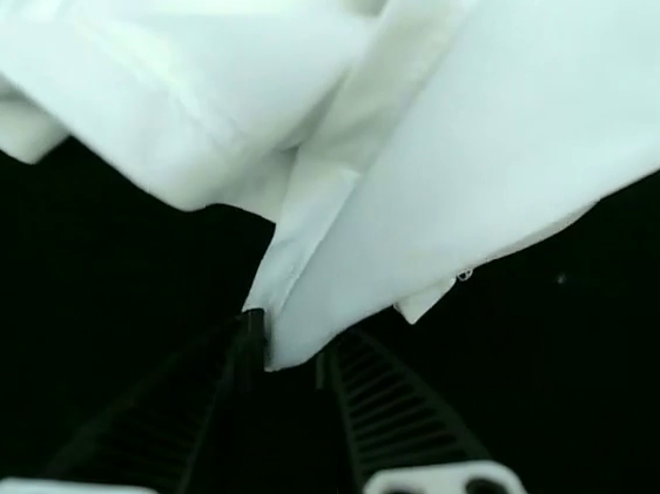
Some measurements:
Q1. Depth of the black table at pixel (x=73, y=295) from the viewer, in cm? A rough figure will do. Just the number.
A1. 14

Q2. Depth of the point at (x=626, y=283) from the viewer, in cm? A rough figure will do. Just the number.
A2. 15

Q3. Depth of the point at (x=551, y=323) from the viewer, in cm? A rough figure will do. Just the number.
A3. 16

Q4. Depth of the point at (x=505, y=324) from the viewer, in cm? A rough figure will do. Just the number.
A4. 16

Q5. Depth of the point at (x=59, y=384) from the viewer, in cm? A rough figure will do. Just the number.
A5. 16

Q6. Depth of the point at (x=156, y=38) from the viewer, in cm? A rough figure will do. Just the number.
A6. 10

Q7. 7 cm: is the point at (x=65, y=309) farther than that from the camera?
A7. yes

